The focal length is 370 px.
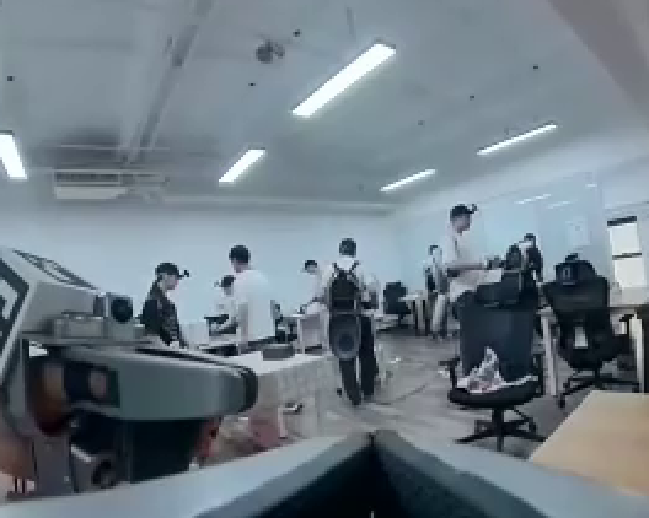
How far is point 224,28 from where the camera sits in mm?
3041

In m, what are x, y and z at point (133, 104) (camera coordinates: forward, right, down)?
(3.775, -2.142, -1.694)

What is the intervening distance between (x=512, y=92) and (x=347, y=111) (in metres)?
2.361

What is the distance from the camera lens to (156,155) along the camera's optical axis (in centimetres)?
520.1

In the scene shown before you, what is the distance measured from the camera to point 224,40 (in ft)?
10.547

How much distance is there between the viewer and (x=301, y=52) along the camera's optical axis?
139.52 inches

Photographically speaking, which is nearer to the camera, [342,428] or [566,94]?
[342,428]

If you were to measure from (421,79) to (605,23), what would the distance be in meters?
3.328

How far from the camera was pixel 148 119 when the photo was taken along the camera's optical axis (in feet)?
13.198

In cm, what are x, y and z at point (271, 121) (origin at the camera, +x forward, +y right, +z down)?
(494.9, -75.4, -189.3)

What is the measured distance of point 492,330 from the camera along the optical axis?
2.405m

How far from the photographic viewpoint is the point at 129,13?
8.200 ft

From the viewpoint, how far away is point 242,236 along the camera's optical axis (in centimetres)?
586.6

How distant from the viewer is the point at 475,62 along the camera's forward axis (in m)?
3.850

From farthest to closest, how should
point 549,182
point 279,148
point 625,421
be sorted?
point 279,148, point 549,182, point 625,421

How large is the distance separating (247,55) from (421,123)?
3000 millimetres

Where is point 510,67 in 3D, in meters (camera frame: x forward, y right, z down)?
(3.902, 2.245, -2.397)

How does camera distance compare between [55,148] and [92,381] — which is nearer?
[92,381]

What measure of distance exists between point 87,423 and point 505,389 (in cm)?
219.9

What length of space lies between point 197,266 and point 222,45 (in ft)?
10.630

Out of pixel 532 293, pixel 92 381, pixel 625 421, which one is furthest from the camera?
pixel 532 293

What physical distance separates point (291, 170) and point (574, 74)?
4764mm

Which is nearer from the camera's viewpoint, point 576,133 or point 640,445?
point 640,445
